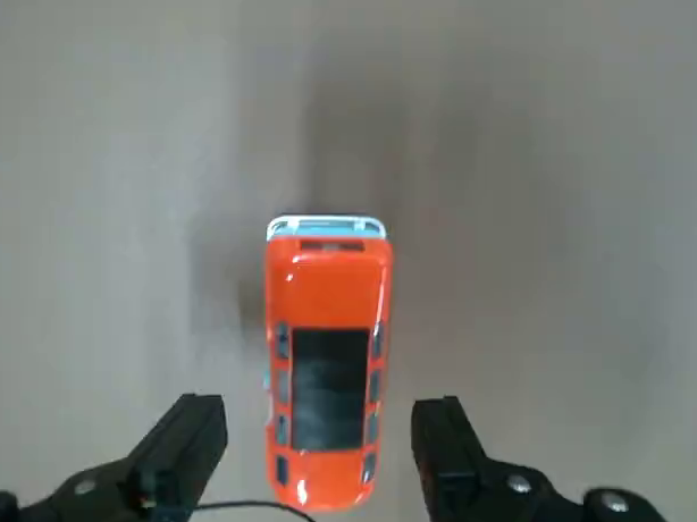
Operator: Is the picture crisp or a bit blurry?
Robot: A bit blurry
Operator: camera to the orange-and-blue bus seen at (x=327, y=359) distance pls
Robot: About 15.6 cm.
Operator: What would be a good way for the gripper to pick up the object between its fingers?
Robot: Close the fingers gently on its two long sides, keeping clear of the thin black cable nearby.
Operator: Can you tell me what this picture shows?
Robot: A shiny orange toy vehicle with a dark roof panel and a light blue end sits on a plain grey surface, with two black gripper fingers reaching in from the bottom corners.
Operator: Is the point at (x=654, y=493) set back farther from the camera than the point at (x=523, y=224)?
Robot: yes
